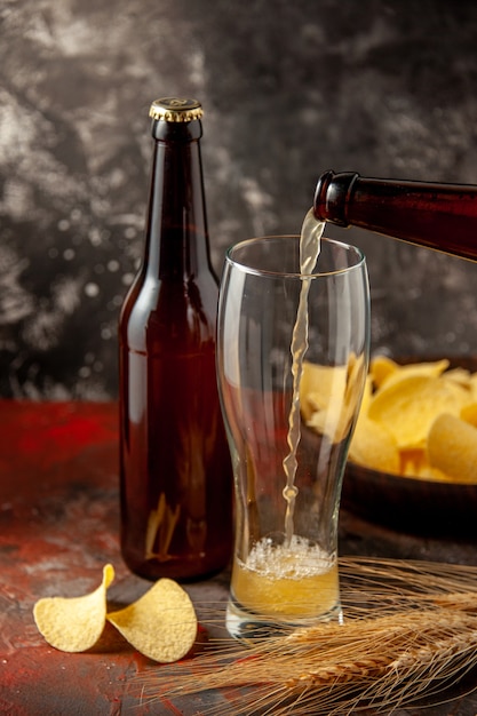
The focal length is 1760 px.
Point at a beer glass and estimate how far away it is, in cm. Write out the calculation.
Pixel: (289, 421)
Edges: (279, 630), (296, 239)
Apparent size = sqrt((296 - 279)^2 + (630 - 239)^2) = 391 px
Actual size: about 19.3 cm
Distance from the camera = focal length * actual size / apparent size = 1760 * 19.3 / 391 = 86.9 cm
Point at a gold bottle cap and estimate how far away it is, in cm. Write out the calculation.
Pixel: (175, 110)
Edges: (149, 110), (203, 111)
Apparent size = sqrt((203 - 149)^2 + (111 - 110)^2) = 54 px
Actual size: about 2.7 cm
Distance from the camera = focal length * actual size / apparent size = 1760 * 2.7 / 54 = 88.0 cm
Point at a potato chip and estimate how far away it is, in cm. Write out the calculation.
Pixel: (415, 406)
Edges: (372, 419), (463, 389)
Apparent size = sqrt((463 - 372)^2 + (419 - 389)^2) = 96 px
Actual size: about 5.7 cm
Distance from the camera = focal length * actual size / apparent size = 1760 * 5.7 / 96 = 104.5 cm
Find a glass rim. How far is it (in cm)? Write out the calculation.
Pixel: (295, 273)
Edges: (225, 256), (365, 260)
Apparent size = sqrt((365 - 225)^2 + (260 - 256)^2) = 140 px
Actual size: about 6.8 cm
Distance from the camera = focal length * actual size / apparent size = 1760 * 6.8 / 140 = 85.5 cm
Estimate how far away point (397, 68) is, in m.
1.20
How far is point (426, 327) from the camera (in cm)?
127.2
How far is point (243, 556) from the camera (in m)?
0.90
